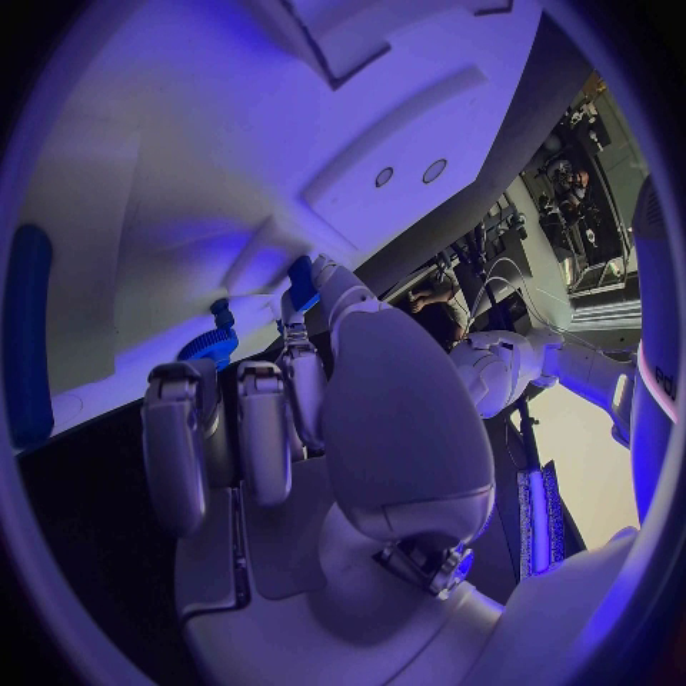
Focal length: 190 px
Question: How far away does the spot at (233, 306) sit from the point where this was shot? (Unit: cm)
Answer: 14.1 centimeters

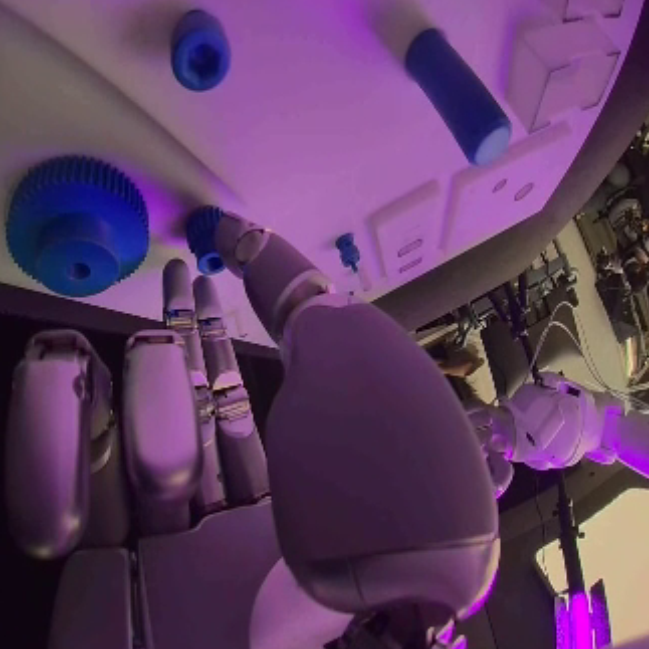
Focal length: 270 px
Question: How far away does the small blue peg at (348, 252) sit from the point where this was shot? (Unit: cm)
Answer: 18.5 centimeters

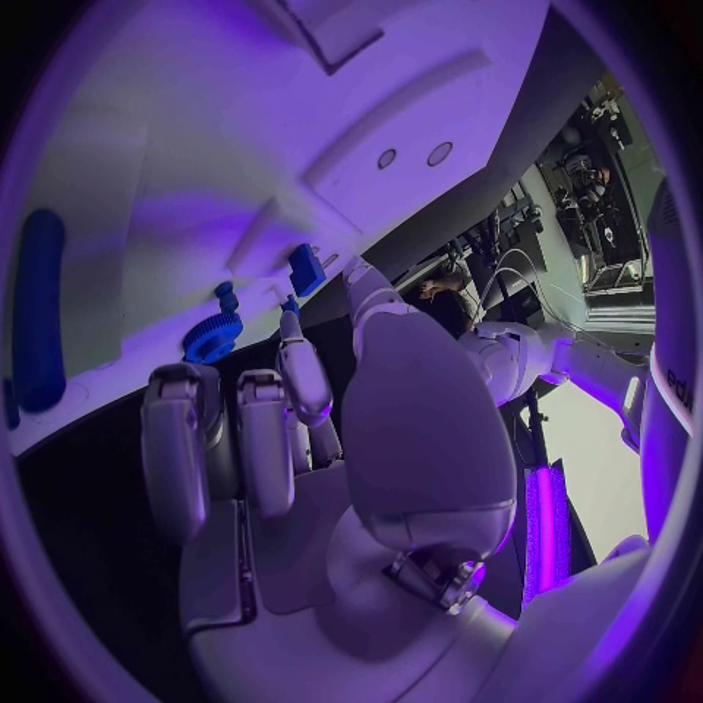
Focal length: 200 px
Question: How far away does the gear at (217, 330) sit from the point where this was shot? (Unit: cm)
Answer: 15.1 centimeters

